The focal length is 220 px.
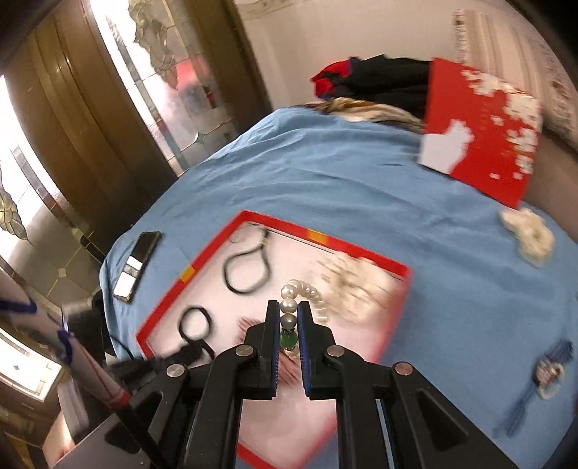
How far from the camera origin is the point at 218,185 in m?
0.460

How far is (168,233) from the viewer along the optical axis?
1.302 feet

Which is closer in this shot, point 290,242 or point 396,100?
point 290,242

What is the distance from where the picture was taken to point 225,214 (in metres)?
0.387

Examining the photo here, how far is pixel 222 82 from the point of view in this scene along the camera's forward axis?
77.5cm

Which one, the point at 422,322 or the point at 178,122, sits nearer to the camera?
the point at 422,322

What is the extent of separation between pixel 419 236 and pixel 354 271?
0.121 m

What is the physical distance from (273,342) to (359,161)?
402 millimetres

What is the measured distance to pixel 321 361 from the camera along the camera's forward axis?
69mm

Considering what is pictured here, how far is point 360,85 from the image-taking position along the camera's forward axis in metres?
0.527

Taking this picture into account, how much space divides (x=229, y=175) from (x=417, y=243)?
0.396m

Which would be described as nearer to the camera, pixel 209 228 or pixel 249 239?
pixel 249 239

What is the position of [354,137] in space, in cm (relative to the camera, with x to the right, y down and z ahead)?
(14.6, -21.9, 45.3)

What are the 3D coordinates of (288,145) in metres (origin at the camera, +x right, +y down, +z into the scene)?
(-0.002, -0.212, 0.501)

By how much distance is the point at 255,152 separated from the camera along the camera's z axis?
51.7 cm

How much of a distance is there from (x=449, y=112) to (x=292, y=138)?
363mm

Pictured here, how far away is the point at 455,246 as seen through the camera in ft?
0.793

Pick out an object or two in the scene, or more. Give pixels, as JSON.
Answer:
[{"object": "pearl bracelet", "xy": [307, 294]}]
